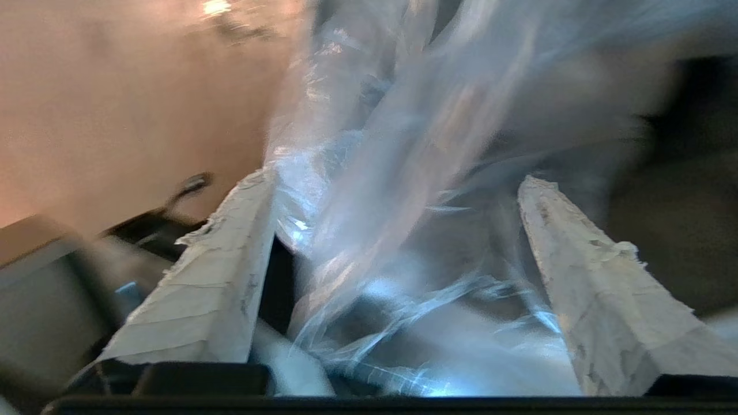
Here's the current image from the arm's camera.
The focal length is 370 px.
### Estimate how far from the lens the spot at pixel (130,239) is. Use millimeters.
518

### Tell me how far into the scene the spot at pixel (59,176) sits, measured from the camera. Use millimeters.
1115

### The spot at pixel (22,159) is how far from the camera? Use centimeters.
118.1

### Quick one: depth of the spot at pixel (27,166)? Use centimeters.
119.4

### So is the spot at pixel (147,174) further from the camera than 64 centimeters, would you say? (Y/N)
Y

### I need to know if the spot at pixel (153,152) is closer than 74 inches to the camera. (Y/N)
Y

